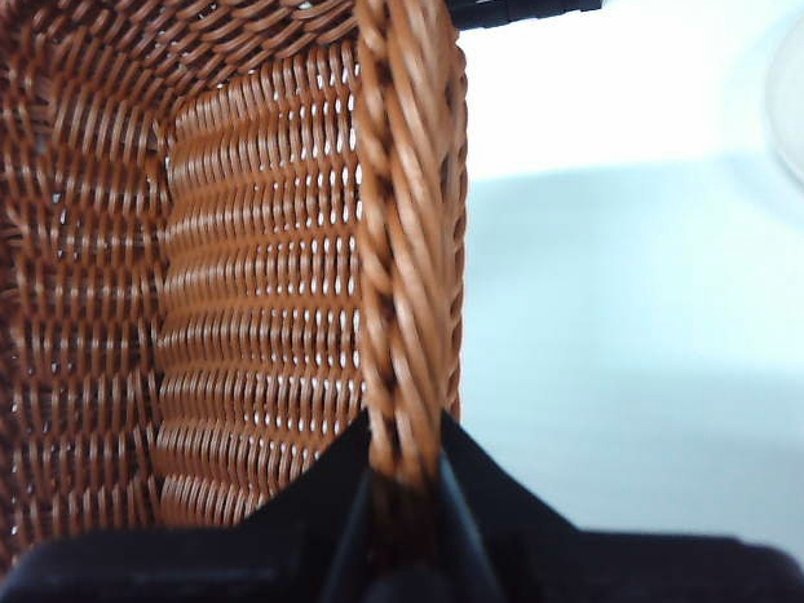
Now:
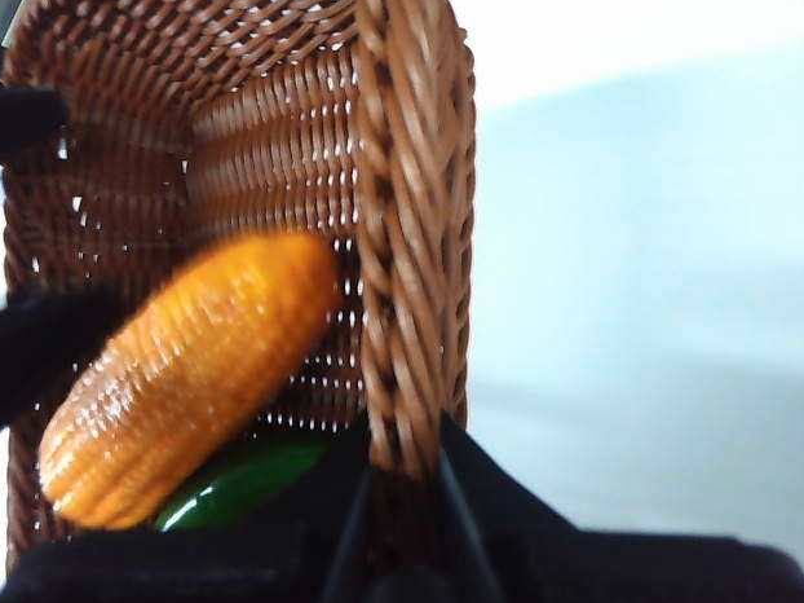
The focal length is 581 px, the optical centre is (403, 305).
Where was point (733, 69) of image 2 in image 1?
[497, 166]
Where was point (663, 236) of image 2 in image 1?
hidden
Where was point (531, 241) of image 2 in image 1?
hidden
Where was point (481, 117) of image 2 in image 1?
hidden
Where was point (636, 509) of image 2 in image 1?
hidden
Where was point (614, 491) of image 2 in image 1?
hidden
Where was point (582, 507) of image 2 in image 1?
hidden
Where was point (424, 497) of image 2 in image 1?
on the gripper
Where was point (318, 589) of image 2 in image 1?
on the gripper
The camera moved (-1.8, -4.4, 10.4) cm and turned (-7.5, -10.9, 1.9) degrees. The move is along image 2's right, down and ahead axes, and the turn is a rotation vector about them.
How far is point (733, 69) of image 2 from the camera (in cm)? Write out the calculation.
In image 1: (497, 166)
Lens distortion: small
With the camera's turn undone = (497, 166) rotated by (7.5, 10.9, -1.9) degrees = (616, 67)
Shift in x = 616 - 733 = -117 px
Pixels from centre = 616 - 403 = 213 px
Depth = (focal length * move right - pixels from centre * move ahead) / shift = (581 * (-1.8) - 213 * 10.4) / (-117) = (-1045.8 - 2215.2) / (-117) = -3261 / (-117) = 27.9 cm
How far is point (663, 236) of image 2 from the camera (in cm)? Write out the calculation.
In image 1: hidden, so can't triangulate
Depth: about 28.0 cm
